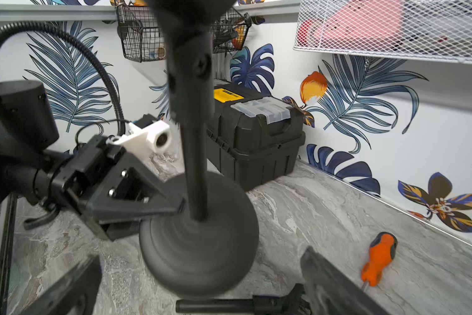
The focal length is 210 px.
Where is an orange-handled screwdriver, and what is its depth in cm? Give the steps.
Pixel: (382, 247)
Edge pixels: (370, 286), (388, 232)
Size in pixels = sqrt((388 - 370)^2 + (286 - 232)^2) = 57 px
Physical size ≈ 10.1 cm
Depth = focal length * physical size / size in pixels = 210 * 10.1 / 57 = 37.2 cm
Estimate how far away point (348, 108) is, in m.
0.532
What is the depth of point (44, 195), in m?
0.226
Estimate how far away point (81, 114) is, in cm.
62.9
